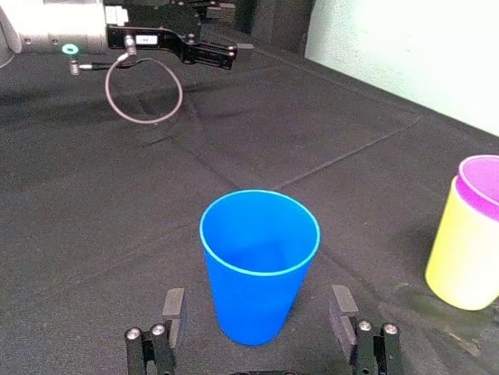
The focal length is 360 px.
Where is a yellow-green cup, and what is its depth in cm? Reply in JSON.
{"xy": [475, 256], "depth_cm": 21.7}
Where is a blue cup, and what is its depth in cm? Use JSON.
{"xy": [261, 236], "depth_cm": 23.2}
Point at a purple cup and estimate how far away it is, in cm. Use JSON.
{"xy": [487, 179], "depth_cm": 23.6}
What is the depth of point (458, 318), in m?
0.241
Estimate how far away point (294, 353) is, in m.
0.218
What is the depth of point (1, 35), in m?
0.323
